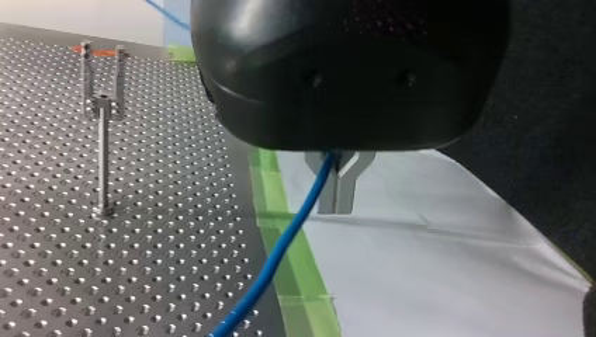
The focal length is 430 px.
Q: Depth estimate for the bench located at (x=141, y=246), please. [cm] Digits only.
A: 39.6
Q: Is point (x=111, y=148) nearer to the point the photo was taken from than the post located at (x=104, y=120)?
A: nope
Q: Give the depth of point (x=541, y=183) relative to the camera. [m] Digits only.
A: 0.637
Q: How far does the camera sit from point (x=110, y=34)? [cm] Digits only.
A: 86.3
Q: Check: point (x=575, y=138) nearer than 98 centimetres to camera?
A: yep
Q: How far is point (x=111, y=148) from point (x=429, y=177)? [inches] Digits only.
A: 18.1
